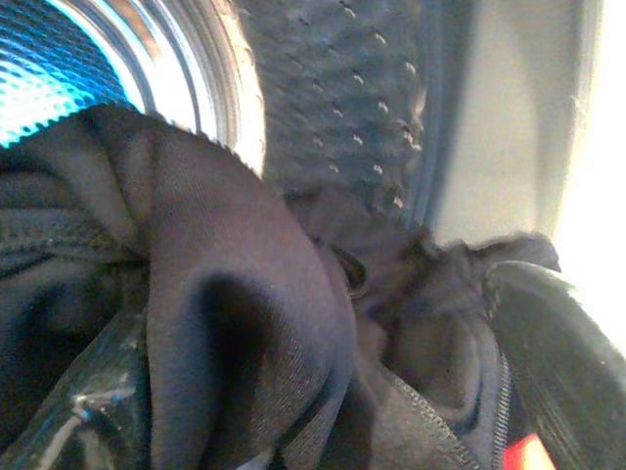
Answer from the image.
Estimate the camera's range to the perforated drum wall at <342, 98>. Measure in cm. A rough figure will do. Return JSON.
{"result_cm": 41}
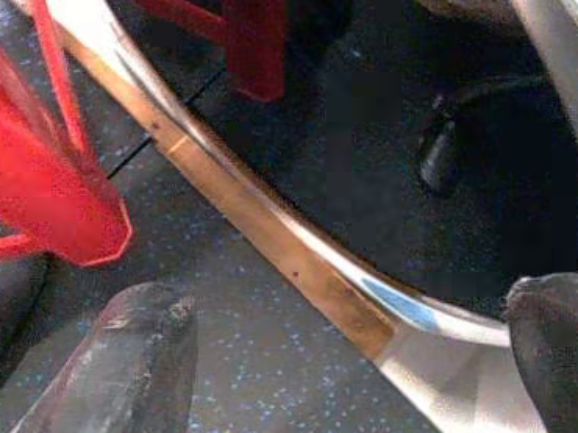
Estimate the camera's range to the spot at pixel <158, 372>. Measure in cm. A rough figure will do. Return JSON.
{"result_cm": 7}
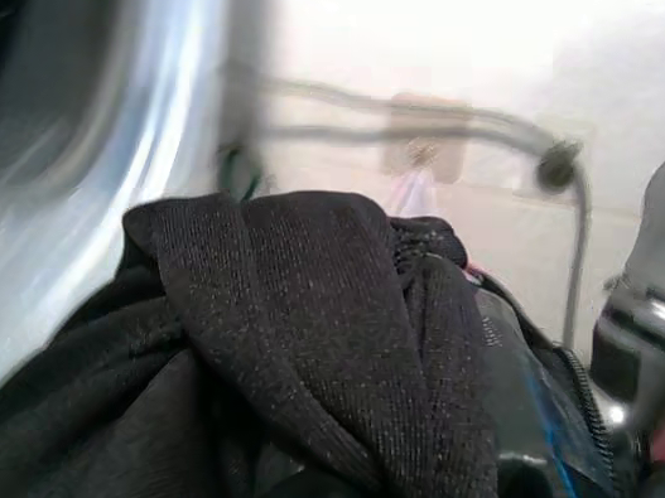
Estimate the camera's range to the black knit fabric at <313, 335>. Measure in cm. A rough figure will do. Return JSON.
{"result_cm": 6}
